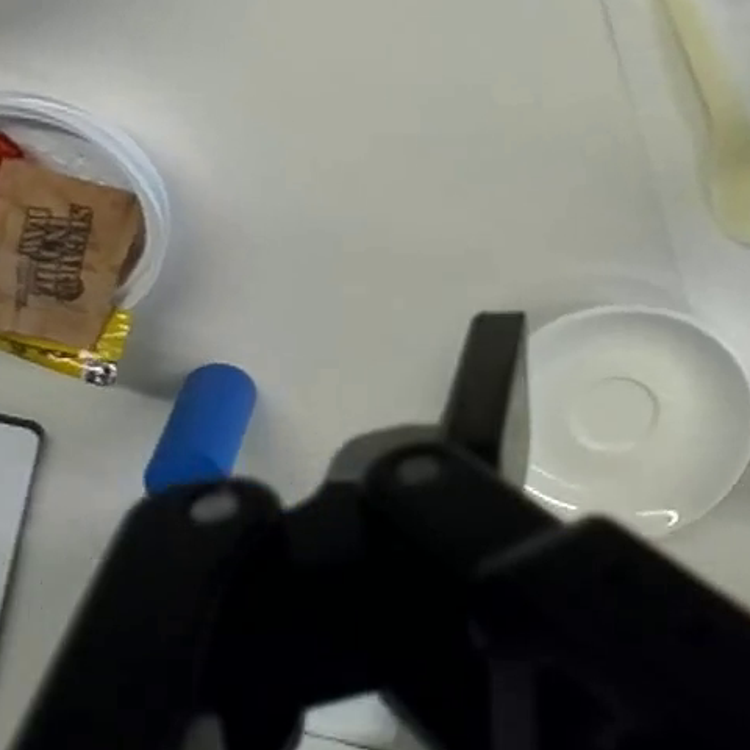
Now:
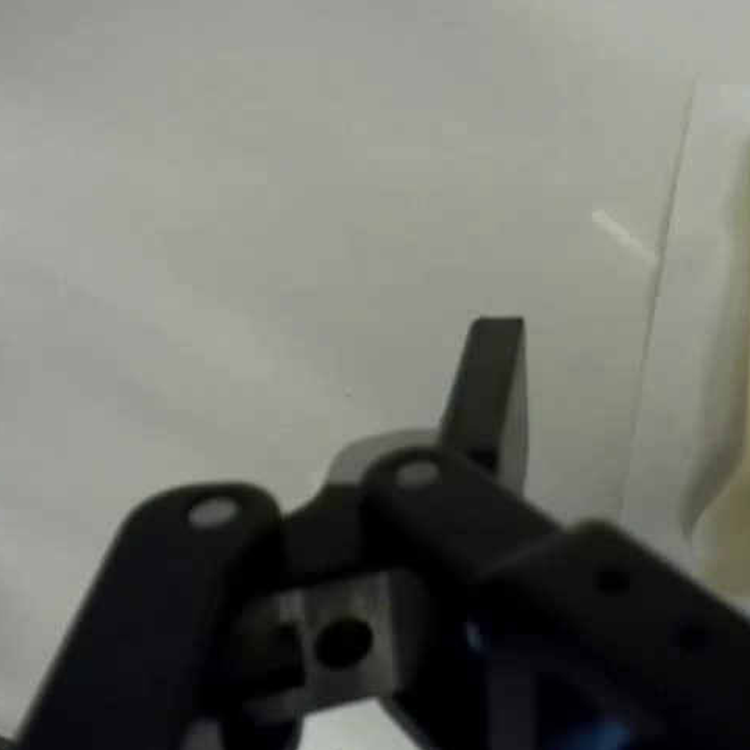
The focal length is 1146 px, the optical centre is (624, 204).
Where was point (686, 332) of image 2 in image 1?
[642, 51]
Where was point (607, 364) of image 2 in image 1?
[604, 96]
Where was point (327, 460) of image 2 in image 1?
[462, 240]
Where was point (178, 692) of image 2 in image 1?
on the gripper
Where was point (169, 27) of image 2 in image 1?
out of view
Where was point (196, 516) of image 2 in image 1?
on the gripper
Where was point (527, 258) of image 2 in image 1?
[525, 37]
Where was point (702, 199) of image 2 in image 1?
out of view
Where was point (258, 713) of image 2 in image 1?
on the gripper
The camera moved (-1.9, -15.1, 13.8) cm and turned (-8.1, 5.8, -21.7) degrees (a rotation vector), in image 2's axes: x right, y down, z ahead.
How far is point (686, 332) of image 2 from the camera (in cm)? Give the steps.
Match in image 1: (642, 51)
Lens distortion: small
With the camera's turn undone = (642, 51) rotated by (8.1, -5.8, 21.7) degrees = (615, -118)
Parallax in y = -118 - 332 = -450 px
Pixels from centre = -118 - 204 = -322 px
Depth = (focal length * move down - pixels from centre * move ahead) / parallax = (1146 * (-15.1) - (-322) * 13.8) / (-450) = (-17304.6 - (-4443.6)) / (-450) = -12861 / (-450) = 28.6 cm
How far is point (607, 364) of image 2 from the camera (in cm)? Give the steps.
Match in image 1: (604, 96)
Lens distortion: small
With the camera's turn undone = (604, 96) rotated by (8.1, -5.8, 21.7) degrees = (562, -90)
Parallax in y = -90 - 364 = -454 px
Pixels from centre = -90 - 204 = -294 px
Depth = (focal length * move down - pixels from centre * move ahead) / parallax = (1146 * (-15.1) - (-294) * 13.8) / (-454) = (-17304.6 - (-4057.2)) / (-454) = -13247.4 / (-454) = 29.2 cm
